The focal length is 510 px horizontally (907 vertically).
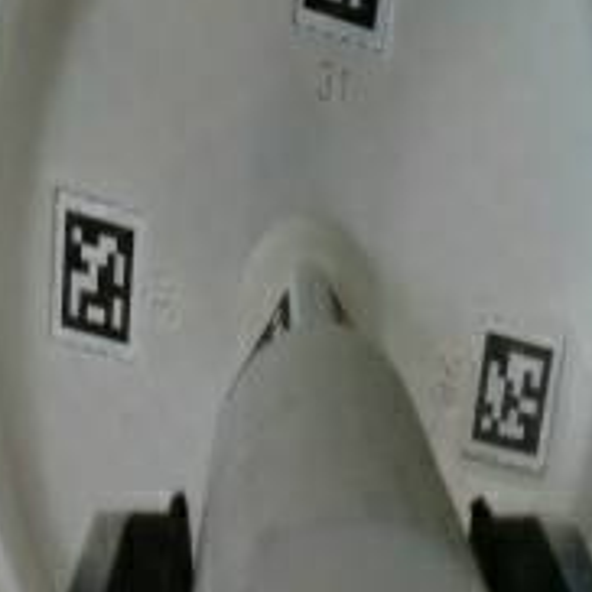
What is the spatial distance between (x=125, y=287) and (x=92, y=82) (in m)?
0.034

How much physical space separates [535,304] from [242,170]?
0.289 ft

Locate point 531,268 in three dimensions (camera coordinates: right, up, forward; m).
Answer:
(0.068, 0.005, 0.149)

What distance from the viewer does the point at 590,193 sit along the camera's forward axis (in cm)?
14.5

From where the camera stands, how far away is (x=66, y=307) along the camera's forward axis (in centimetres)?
15.5

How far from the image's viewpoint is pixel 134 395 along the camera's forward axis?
159 millimetres

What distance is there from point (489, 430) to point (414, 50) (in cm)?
6.9

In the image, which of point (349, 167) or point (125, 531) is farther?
point (349, 167)

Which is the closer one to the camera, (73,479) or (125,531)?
(125,531)

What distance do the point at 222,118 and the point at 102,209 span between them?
0.127 ft

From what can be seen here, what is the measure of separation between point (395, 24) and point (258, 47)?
0.038 m

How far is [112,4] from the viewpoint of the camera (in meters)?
0.141

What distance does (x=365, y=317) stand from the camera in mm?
148

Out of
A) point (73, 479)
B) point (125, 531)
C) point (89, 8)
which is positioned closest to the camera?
point (125, 531)

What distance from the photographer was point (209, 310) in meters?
0.154

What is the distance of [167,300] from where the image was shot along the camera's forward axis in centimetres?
15.4

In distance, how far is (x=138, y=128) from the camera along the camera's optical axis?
14.7 cm

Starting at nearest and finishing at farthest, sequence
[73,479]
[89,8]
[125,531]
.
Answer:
[125,531] → [89,8] → [73,479]

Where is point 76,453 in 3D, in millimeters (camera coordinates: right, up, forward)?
(-69, -28, 162)

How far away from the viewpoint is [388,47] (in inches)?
5.56

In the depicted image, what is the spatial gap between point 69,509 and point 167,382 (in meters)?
0.040

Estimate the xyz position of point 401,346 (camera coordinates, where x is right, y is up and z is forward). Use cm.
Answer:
(3.2, -0.8, 15.4)

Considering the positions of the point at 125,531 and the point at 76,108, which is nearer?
the point at 125,531
